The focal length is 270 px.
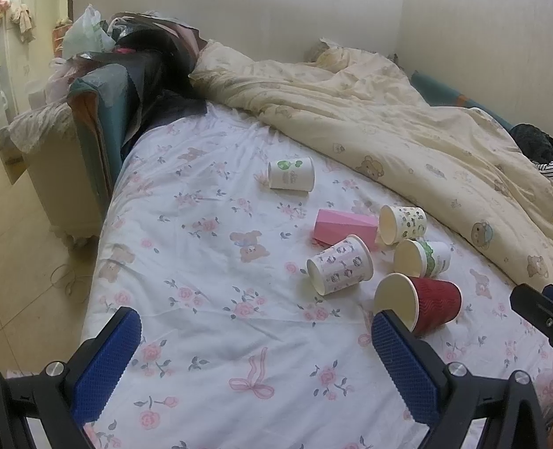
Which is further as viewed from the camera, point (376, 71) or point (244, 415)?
point (376, 71)

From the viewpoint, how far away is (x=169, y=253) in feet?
1.174

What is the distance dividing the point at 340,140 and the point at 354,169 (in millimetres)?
76

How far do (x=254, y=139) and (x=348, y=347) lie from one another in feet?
1.760

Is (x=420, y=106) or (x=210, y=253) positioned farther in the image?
(x=420, y=106)

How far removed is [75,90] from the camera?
1.094 feet

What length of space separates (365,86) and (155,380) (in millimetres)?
1263

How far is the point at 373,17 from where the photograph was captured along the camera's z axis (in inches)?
50.67

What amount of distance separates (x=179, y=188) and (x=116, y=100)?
0.236m

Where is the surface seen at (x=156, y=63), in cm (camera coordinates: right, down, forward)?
(-40.2, -56.2, 75.6)

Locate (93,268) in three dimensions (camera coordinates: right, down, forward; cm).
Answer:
(-68.0, 16.0, 84.5)

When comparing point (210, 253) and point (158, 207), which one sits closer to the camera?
point (210, 253)

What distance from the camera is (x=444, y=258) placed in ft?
1.213

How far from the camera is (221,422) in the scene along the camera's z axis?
20.7 centimetres

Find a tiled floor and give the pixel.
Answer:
(2,259)

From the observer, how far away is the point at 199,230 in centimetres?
40.5

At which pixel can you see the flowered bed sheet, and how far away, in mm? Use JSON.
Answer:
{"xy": [210, 294], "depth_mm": 327}

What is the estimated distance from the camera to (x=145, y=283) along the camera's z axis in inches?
12.11

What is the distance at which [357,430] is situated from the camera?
8.58 inches
